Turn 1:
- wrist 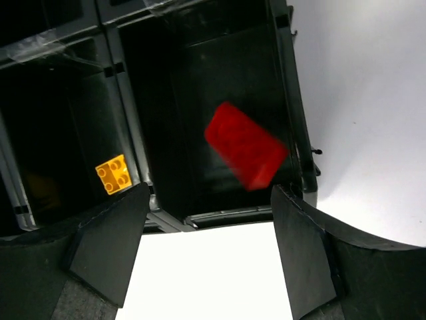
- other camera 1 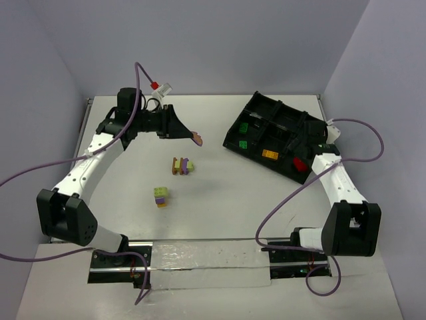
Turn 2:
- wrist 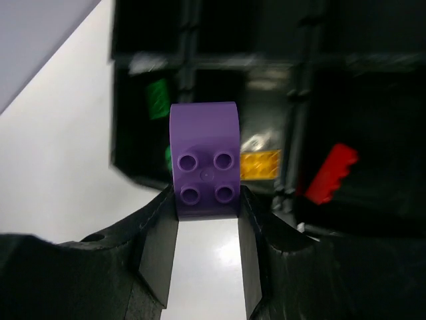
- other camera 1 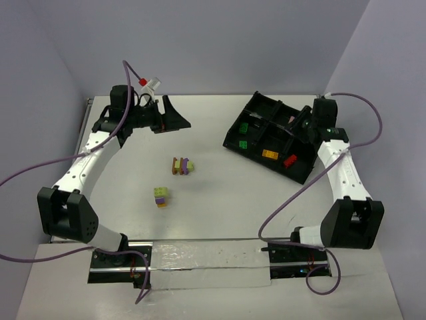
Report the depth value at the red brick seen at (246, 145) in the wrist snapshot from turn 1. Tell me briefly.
Close to 21.0 cm.
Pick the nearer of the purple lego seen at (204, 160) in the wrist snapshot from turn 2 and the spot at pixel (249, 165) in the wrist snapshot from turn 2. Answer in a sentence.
The purple lego seen at (204, 160) in the wrist snapshot from turn 2 is the nearer one.
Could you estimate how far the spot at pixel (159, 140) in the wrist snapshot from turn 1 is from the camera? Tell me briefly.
Somewhere near 20.8 cm.
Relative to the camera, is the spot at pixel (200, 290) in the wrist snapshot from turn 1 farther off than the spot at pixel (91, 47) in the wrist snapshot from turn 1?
Yes.
